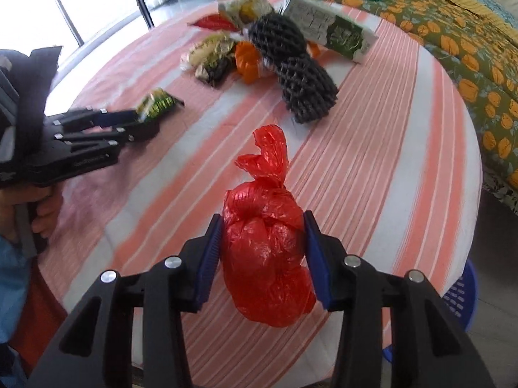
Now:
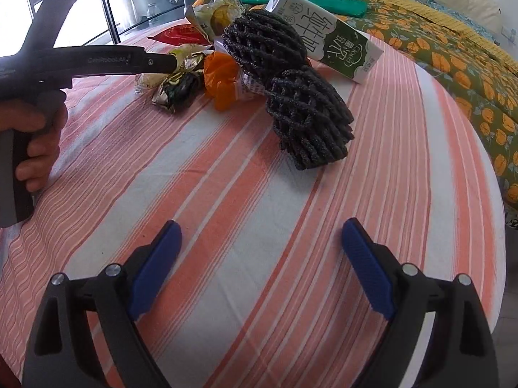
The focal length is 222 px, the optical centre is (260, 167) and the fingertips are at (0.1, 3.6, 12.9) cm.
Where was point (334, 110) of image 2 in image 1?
[319, 85]
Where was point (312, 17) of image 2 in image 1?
[315, 13]
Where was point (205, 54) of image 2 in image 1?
[235, 41]
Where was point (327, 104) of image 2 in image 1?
[314, 80]
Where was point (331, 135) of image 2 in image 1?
[316, 100]
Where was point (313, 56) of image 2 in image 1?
[319, 42]
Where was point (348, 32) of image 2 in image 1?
[346, 23]
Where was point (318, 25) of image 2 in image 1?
[321, 19]
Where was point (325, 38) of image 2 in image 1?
[327, 28]
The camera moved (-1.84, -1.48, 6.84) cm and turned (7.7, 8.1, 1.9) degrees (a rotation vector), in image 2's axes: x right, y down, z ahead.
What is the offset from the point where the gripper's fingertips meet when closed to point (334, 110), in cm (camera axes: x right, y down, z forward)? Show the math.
In image 1: (319, 85)
Lens distortion: small
Corrected for the turn = (319, 85) rotated by (-7.7, -8.1, -1.9) degrees = (283, 118)
Shift in x = 283 - 334 = -51 px
Pixels from centre = 283 - 260 = 23 px
Depth = (focal length × move right - pixels from centre × move ahead) / shift = (222 × (-1.84) - 23 × 6.84) / (-51) = (-408.48 - 157.32) / (-51) = -565.8 / (-51) = 11.1 cm
Right of the camera ≈ 4.0 cm
Down from the camera ≈ -3.0 cm
Offset = (right, down, depth) - fingertips = (4.0, -3.0, 11.1) - (0.1, 3.6, 12.9) = (3.9, -6.6, -1.8) cm
If I closed now, would that point be between the fingertips? no
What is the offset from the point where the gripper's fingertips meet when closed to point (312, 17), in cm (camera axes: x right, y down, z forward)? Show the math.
In image 1: (315, 13)
Lens distortion: too large to triangulate
Depth by eye ≈ 15.2 cm
Right of the camera ≈ 4.4 cm
Down from the camera ≈ -12.7 cm
Offset = (right, down, depth) - fingertips = (4.4, -12.7, 15.2) - (0.1, 3.6, 12.9) = (4.3, -16.3, 2.3) cm
If I closed now, would that point be between the fingertips? no
